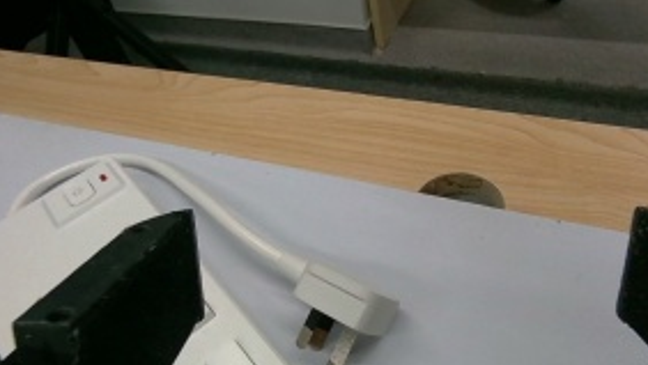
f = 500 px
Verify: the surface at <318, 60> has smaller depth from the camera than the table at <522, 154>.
no
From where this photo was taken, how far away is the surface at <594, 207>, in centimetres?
25.5 centimetres
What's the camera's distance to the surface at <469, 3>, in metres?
1.595 metres
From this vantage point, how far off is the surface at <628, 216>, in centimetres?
24.6 centimetres
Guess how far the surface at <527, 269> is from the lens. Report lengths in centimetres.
21.5 centimetres
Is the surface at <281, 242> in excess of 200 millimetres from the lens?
yes
